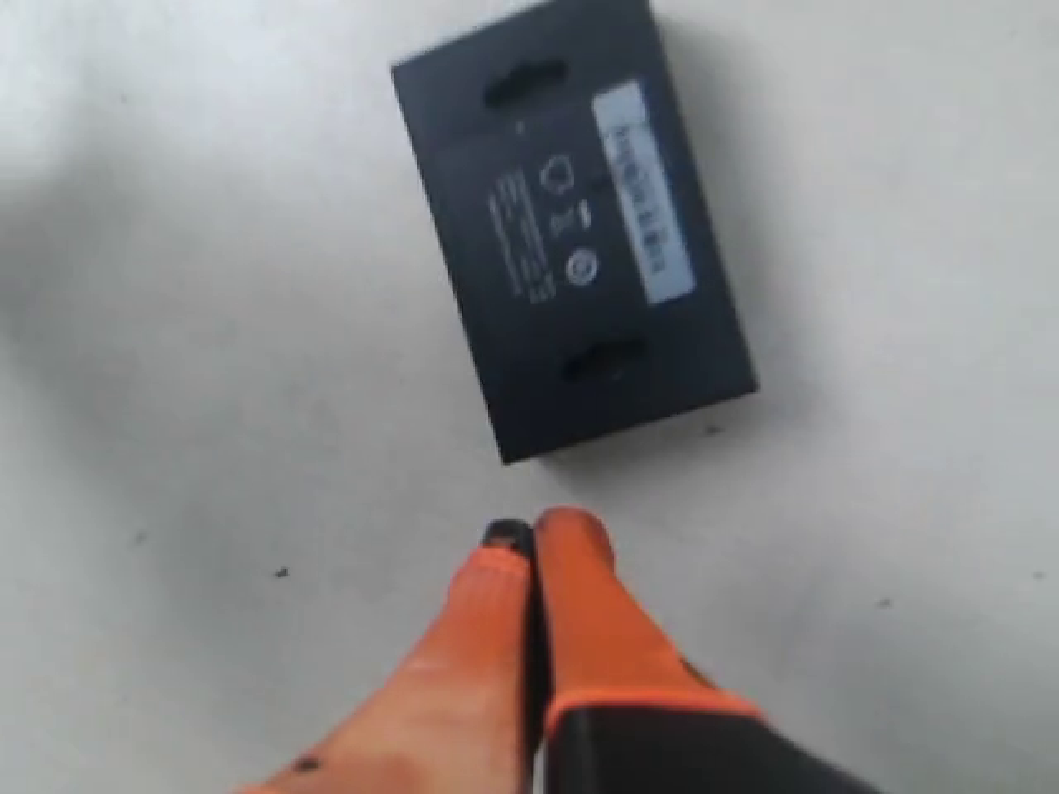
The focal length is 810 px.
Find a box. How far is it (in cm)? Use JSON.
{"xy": [541, 116], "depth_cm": 16.2}
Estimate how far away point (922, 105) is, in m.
0.172
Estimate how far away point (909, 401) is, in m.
0.175
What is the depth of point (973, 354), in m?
0.172
